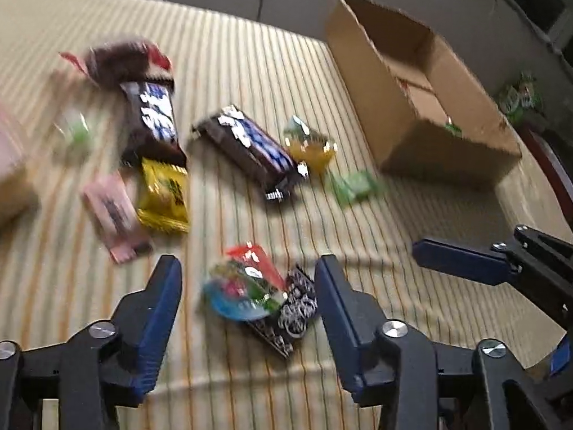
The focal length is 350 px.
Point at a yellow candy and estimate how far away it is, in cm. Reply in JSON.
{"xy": [162, 202], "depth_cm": 17.3}
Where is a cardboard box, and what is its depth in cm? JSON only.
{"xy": [397, 116], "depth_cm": 25.4}
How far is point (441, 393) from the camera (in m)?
0.061
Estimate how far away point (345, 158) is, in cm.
27.1
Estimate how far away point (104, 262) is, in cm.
15.6
